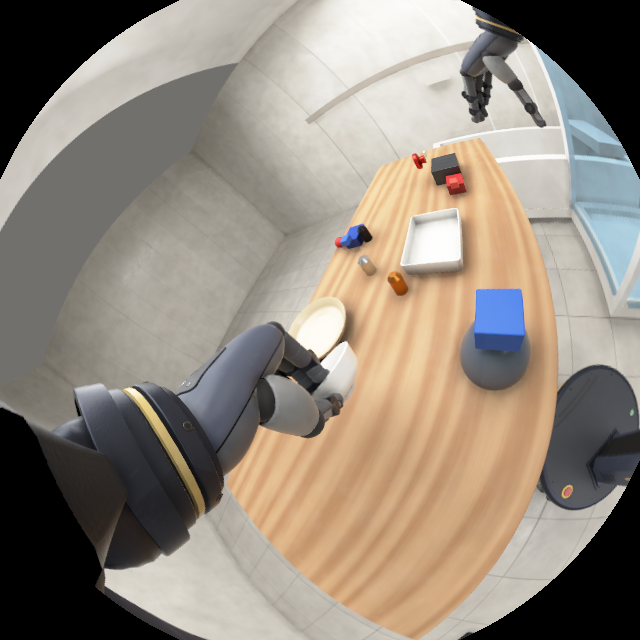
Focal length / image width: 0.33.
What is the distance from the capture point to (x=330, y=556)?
171 mm

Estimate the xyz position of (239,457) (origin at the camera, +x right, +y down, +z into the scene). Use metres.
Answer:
(-0.032, 0.055, 0.068)

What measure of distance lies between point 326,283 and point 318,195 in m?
2.889

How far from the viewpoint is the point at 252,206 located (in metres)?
3.513

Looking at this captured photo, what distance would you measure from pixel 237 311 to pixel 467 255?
3.587m

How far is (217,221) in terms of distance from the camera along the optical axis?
308.2cm

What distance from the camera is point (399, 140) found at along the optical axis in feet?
5.230

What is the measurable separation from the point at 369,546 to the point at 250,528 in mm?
1710

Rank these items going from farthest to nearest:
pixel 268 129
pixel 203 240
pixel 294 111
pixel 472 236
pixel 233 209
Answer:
1. pixel 233 209
2. pixel 203 240
3. pixel 268 129
4. pixel 294 111
5. pixel 472 236

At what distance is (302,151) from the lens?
2.169 meters

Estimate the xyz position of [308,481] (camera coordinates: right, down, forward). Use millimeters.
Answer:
(-19, 271, 281)

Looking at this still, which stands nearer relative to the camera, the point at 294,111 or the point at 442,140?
the point at 442,140

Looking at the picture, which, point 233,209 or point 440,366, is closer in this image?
point 440,366

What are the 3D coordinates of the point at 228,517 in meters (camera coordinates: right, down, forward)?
(-0.834, 1.799, 1.180)

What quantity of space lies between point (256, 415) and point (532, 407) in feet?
0.965

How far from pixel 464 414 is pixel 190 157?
459.7 cm

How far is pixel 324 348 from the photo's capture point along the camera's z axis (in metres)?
0.422

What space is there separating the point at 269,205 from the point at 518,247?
3.909m

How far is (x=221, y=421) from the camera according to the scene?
0.214 feet

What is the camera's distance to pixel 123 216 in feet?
6.332

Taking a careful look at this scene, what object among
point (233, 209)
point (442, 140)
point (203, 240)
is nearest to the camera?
point (442, 140)

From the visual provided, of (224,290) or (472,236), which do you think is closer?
(472,236)

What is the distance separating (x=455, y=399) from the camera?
222 millimetres
